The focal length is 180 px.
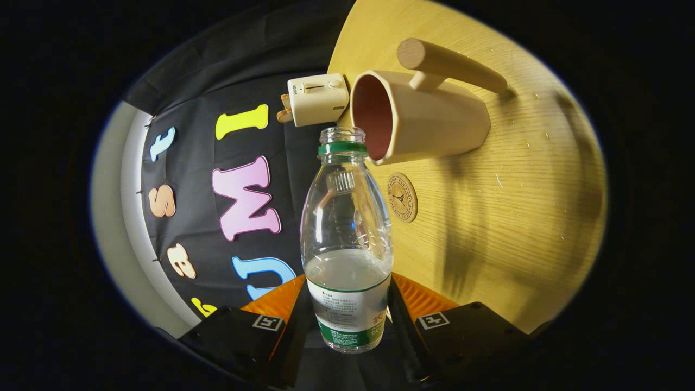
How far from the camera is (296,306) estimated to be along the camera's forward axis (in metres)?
0.089

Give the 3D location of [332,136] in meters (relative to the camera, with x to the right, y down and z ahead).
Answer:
(-0.013, -0.047, 0.103)

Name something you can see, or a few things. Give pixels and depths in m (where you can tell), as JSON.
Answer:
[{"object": "coaster", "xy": [402, 197], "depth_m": 0.323}, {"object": "table", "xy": [516, 206]}, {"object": "cup", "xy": [421, 117], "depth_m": 0.093}, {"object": "uncapped bottle", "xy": [347, 239], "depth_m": 0.097}]

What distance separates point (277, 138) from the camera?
0.671m

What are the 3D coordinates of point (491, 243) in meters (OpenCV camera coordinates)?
(0.154, 0.051, 0.149)

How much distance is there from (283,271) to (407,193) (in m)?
0.648

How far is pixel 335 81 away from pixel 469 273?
0.539 metres

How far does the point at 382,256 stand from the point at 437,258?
0.667ft

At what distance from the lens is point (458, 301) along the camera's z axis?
0.668ft

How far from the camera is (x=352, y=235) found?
0.097m

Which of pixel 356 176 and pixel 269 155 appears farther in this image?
pixel 269 155

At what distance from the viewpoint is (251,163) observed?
2.136 feet

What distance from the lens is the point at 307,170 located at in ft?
2.267

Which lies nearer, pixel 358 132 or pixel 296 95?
pixel 358 132

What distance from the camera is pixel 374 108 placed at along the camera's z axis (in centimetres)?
14.3

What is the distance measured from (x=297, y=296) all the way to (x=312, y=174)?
639mm

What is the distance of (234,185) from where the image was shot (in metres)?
0.637

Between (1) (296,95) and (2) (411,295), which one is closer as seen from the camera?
(2) (411,295)
